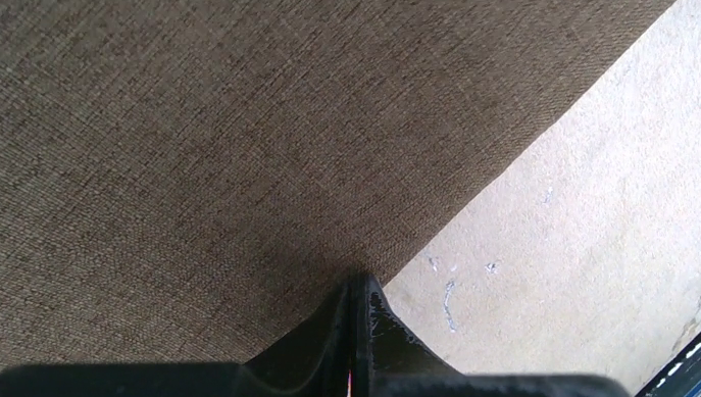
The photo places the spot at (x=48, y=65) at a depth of 94 mm.
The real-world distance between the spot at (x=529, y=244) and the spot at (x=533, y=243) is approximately 2 mm.
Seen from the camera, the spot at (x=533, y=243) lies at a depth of 180 mm.
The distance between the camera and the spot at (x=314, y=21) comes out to 107 mm.
